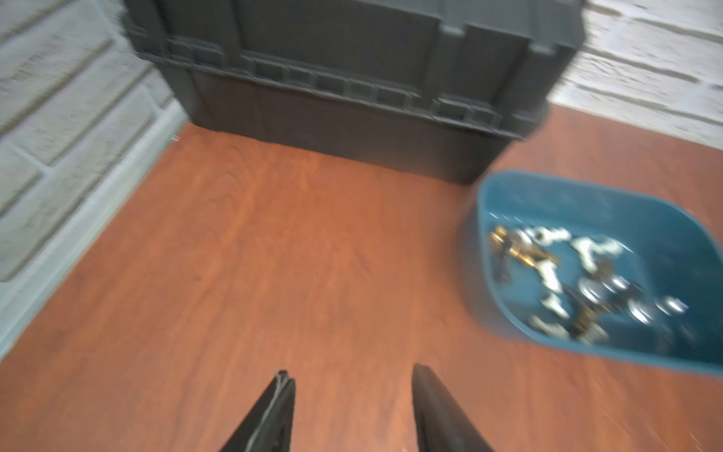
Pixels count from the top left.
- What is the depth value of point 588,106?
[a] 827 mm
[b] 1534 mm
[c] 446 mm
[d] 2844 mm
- c
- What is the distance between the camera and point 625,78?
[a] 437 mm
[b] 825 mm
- a
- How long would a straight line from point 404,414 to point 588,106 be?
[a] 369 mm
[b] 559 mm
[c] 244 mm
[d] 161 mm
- b
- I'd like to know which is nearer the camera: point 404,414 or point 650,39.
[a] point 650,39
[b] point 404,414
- b
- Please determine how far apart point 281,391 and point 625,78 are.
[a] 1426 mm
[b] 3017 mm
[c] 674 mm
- c
